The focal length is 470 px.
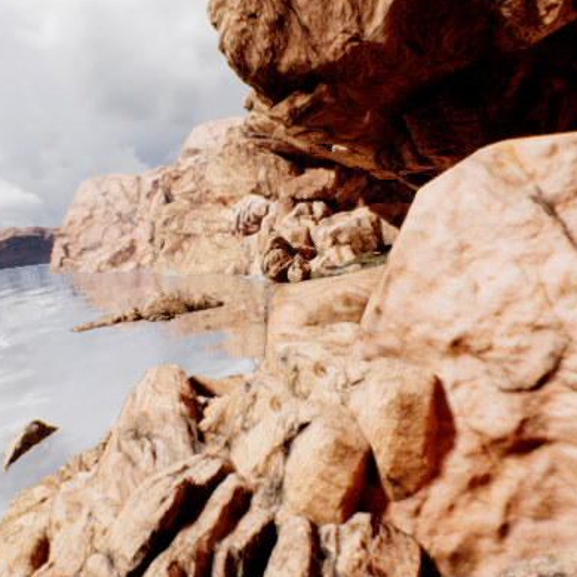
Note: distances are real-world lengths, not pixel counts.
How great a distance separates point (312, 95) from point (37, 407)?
30.8 m

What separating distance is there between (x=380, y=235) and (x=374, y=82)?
3692cm

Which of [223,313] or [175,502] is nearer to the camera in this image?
[175,502]

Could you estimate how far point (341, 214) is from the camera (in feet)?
248

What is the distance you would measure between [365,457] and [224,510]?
2810 mm

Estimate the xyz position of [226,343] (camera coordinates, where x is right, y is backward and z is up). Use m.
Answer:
(-5.31, -38.71, -4.45)

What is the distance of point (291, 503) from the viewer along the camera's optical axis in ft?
29.9

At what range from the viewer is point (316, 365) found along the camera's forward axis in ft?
35.9

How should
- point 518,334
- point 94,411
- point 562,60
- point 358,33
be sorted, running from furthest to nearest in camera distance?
1. point 562,60
2. point 358,33
3. point 94,411
4. point 518,334

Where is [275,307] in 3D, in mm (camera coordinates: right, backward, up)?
(-481, -14122, -549)

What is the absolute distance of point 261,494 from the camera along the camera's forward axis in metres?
9.63

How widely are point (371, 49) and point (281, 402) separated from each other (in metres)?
30.3

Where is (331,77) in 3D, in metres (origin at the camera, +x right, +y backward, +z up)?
(3.07, -36.92, 16.24)

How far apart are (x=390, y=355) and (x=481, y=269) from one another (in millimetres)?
2302

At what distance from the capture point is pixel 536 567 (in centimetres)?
870

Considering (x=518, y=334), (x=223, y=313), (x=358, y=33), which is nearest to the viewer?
(x=518, y=334)

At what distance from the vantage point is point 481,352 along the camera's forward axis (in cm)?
939

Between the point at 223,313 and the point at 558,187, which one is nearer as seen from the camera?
the point at 558,187

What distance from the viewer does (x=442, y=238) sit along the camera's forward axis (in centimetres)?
958

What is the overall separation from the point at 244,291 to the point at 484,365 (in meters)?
55.6

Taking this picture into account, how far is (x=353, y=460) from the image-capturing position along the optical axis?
8.99 m

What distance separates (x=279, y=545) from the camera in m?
8.60

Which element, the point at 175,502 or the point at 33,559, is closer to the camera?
the point at 175,502
